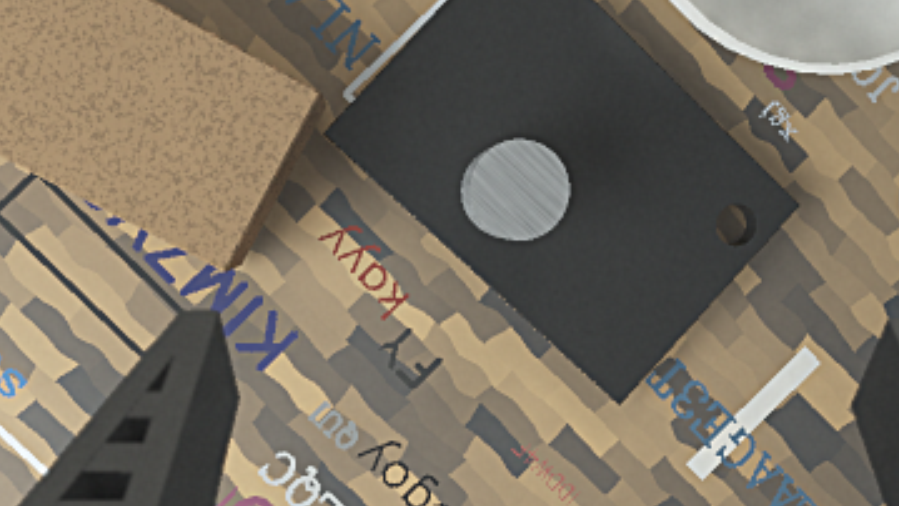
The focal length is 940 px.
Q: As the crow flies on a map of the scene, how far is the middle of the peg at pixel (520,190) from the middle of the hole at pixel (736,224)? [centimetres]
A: 8.5 centimetres
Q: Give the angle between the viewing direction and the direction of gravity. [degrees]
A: 5°
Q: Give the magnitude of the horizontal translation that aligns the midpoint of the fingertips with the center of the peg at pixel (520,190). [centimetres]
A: 3.5 centimetres
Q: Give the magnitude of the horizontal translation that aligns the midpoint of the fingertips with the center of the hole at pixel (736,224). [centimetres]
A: 11.0 centimetres
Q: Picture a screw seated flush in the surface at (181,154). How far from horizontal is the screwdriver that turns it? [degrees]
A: 90°
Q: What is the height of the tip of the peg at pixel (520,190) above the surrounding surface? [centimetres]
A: 3.0 centimetres
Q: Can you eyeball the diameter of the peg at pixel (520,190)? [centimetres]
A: 3.3 centimetres
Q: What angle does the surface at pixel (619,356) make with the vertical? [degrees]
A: 90°
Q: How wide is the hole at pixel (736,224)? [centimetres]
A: 1.5 centimetres
